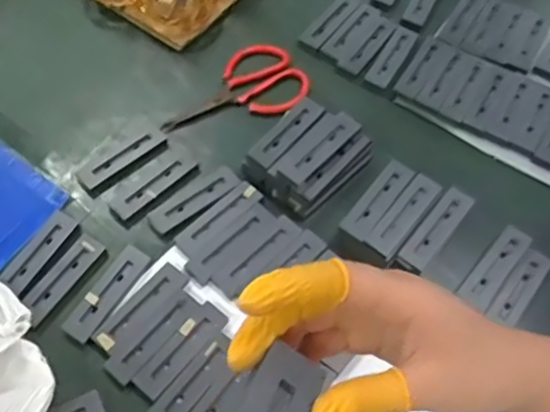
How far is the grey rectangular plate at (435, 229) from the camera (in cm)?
69.0
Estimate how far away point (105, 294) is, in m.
0.666
